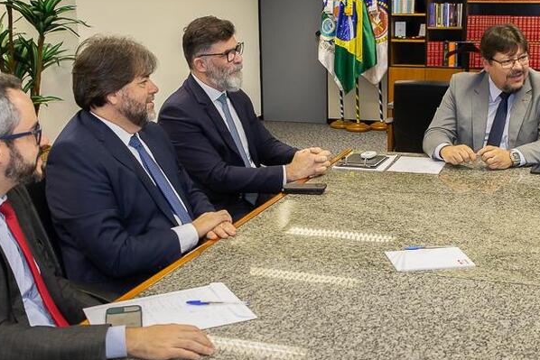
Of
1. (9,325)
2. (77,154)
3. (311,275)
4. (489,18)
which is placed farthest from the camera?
(489,18)

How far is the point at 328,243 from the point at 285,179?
32.3 inches

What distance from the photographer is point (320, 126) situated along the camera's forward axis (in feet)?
29.5

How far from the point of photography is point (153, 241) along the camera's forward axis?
2293 mm

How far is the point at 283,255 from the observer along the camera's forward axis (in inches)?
80.7

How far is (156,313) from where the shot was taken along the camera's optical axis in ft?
5.48

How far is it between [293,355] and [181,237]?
3.10ft

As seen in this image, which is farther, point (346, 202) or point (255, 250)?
point (346, 202)

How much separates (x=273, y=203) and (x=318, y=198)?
6.8 inches

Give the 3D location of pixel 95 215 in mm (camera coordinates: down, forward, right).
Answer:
(112, 2292, -548)

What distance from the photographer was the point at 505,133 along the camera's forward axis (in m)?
3.45

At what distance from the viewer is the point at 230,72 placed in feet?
10.7

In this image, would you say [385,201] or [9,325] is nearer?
[9,325]

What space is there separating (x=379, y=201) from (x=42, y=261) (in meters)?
1.19

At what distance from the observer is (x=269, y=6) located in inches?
357

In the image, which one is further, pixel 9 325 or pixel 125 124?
pixel 125 124

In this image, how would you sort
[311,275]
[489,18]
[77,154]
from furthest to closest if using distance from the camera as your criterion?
[489,18] → [77,154] → [311,275]

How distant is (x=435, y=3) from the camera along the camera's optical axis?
8175 mm

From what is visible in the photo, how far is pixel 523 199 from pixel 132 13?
189 inches

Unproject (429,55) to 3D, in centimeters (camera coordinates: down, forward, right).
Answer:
(-145, 822, 185)

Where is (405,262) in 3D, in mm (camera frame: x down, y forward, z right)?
(228, 1948, 374)

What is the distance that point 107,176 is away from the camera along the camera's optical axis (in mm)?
2367

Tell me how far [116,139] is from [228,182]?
2.52 ft
